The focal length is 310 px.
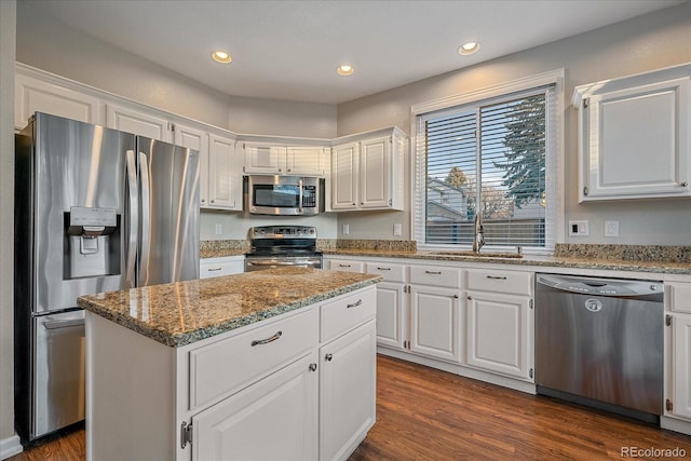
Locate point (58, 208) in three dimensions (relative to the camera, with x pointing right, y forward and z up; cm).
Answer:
(-156, 170, 12)

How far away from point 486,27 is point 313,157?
6.86 feet

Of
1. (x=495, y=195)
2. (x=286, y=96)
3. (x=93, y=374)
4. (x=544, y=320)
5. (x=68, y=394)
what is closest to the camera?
(x=93, y=374)

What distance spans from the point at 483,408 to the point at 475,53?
2.95m

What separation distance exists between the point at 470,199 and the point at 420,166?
0.66 m

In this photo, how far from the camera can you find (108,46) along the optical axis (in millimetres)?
2748

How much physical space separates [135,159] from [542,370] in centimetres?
310

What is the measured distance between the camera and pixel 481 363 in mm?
2418

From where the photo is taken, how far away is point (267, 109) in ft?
13.0

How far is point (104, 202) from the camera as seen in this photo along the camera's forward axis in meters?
1.88

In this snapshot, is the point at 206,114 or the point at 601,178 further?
the point at 206,114

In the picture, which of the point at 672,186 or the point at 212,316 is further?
the point at 672,186

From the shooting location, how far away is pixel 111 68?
277cm

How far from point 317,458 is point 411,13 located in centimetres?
286

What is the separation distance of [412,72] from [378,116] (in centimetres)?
65

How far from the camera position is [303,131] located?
160 inches

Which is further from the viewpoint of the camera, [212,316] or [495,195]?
[495,195]

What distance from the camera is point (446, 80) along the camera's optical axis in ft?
10.8

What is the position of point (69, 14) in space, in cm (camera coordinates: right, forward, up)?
(-210, 238, 164)

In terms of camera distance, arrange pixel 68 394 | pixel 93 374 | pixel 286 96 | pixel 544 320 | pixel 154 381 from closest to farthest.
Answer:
pixel 154 381
pixel 93 374
pixel 68 394
pixel 544 320
pixel 286 96

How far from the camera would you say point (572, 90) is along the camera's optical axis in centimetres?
262

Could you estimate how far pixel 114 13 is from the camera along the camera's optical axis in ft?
7.77

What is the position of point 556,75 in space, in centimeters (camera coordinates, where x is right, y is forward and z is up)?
(180, 267, 133)
